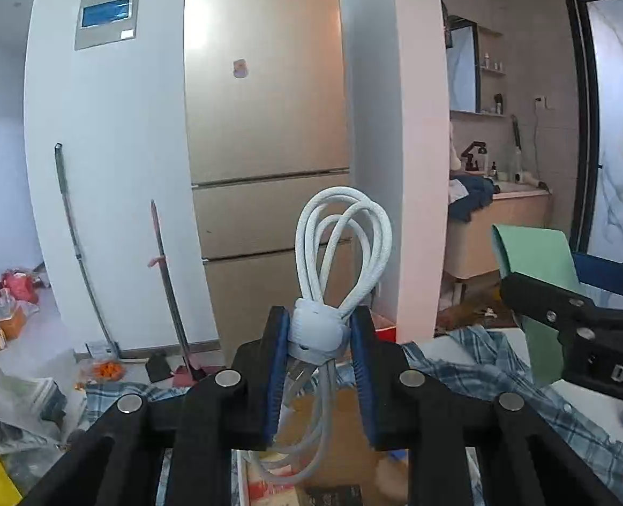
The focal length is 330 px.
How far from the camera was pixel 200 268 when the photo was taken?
1553 mm

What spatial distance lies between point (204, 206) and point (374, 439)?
0.998 meters

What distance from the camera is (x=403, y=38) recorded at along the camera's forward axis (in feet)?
3.410

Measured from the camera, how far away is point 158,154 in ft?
4.357

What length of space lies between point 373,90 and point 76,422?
1502 mm

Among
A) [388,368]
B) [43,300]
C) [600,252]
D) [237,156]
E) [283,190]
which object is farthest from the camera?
[43,300]

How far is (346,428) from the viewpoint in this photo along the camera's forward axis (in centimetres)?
38.4

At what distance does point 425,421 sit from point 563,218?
7.058 feet

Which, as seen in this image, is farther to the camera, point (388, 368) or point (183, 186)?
point (183, 186)

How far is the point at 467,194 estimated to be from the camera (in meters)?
1.314

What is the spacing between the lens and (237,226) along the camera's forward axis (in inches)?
40.67

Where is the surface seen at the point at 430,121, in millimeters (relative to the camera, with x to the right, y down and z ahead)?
(475, -519, 1180)

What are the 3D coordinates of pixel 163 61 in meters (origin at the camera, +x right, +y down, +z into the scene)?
(-0.676, -0.848, 1.190)

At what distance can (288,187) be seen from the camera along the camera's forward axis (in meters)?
1.037

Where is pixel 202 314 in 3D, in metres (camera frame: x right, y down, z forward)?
(-0.563, 0.325, 1.630)

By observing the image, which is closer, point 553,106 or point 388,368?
point 388,368

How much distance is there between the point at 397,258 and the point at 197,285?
0.968 metres

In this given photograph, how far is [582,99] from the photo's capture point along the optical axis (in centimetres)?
125.8

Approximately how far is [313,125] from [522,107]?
1641 mm

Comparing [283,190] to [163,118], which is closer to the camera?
[283,190]

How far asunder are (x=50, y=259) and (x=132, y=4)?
51.82 inches

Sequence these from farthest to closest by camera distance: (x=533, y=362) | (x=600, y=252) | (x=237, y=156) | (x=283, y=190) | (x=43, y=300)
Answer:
1. (x=43, y=300)
2. (x=600, y=252)
3. (x=283, y=190)
4. (x=237, y=156)
5. (x=533, y=362)

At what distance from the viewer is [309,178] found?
1.048 metres
